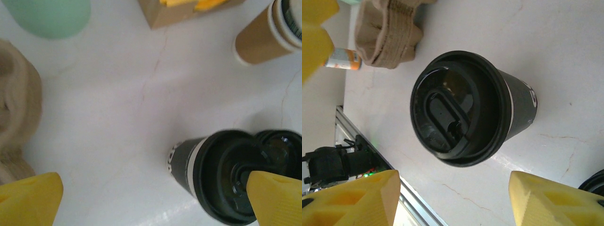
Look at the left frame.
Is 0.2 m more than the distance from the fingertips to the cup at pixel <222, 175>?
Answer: yes
